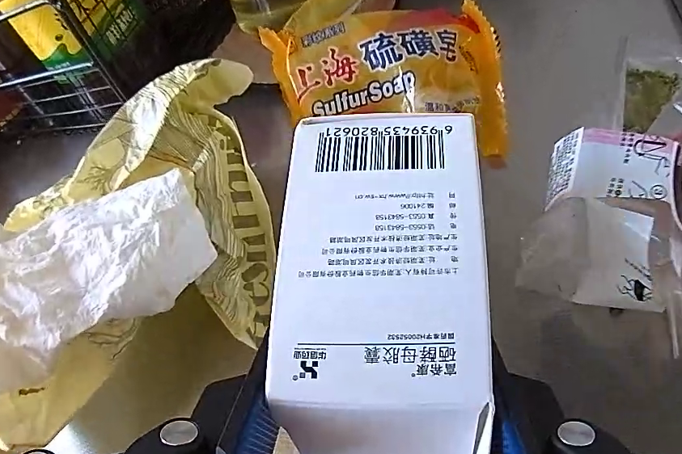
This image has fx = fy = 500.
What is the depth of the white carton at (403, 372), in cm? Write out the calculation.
Physical size ≈ 4.4 cm
Edge pixels: (266, 372), (492, 372)
Size in pixels = 492 - 266 = 226 px
Depth = focal length · physical size / size in pixels = 500 · 4.4 / 226 = 9.7 cm
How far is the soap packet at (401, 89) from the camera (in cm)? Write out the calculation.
Physical size ≈ 8.9 cm
Edge pixels: (284, 101), (502, 79)
Size in pixels = √((502 - 284)² + (101 - 79)²) = 219 px
Depth = focal length · physical size / size in pixels = 500 · 8.9 / 219 = 20.3 cm
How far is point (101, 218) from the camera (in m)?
0.138
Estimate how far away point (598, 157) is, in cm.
14.3
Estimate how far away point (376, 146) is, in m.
0.116
